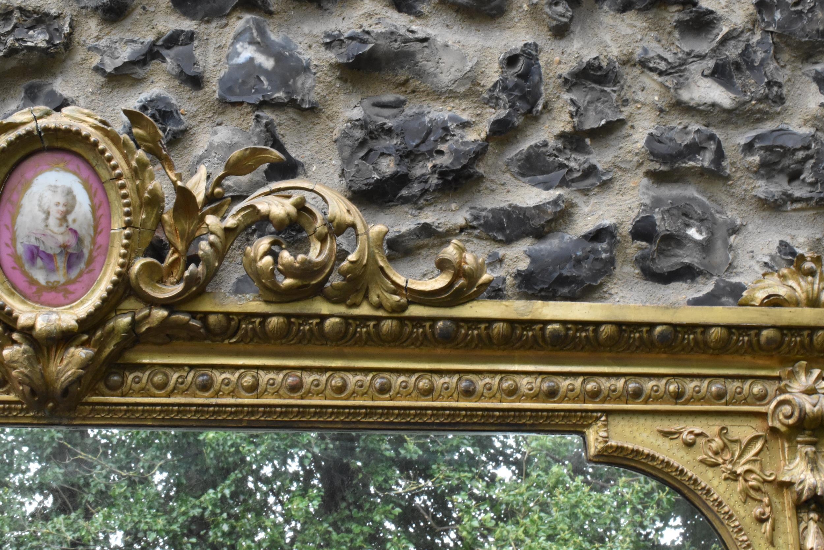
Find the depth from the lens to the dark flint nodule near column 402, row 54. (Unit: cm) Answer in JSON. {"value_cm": 111.3}
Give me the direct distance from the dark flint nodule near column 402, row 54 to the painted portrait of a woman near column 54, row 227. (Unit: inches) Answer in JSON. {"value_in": 12.3}
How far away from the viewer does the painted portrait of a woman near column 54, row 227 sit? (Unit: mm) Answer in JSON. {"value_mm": 1030}
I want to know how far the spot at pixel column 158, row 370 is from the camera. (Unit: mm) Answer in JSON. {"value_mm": 1036}
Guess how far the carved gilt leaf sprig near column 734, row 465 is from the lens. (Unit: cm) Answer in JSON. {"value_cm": 105.5}
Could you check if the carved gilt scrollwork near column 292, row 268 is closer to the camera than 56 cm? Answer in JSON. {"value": false}
